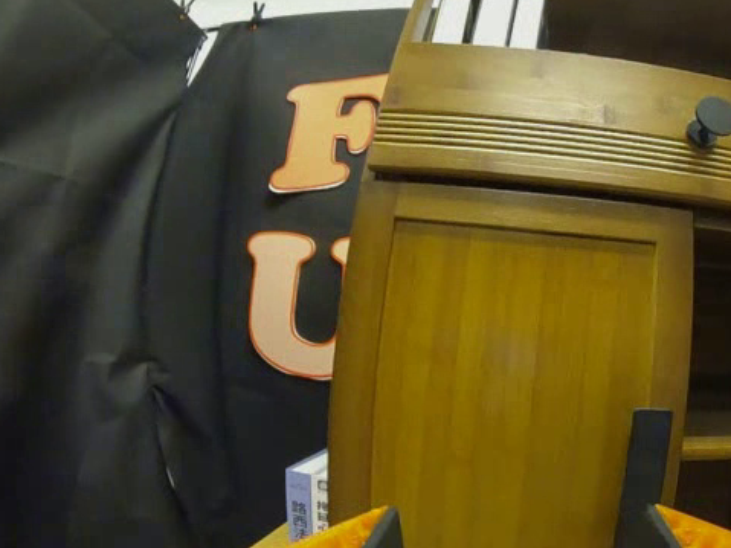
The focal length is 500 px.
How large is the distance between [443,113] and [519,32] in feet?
0.707

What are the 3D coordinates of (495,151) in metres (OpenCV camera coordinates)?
(0.098, -0.110, 0.365)

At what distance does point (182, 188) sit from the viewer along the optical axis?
1059mm

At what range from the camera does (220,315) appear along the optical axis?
3.450 ft

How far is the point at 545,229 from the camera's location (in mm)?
349

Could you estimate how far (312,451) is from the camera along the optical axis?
0.933 metres

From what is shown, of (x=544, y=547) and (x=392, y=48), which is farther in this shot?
(x=392, y=48)

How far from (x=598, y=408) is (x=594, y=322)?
7.5cm

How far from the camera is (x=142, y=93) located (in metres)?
1.020

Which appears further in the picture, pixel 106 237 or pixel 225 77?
pixel 225 77

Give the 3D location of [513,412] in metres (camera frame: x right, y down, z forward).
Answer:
(0.105, 0.118, 0.337)

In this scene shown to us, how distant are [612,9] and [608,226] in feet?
2.210

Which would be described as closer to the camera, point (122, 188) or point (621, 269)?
point (621, 269)

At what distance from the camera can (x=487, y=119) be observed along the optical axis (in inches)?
14.77

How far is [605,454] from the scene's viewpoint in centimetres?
31.5

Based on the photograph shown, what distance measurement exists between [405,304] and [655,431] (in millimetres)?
210

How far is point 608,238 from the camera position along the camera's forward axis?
339mm
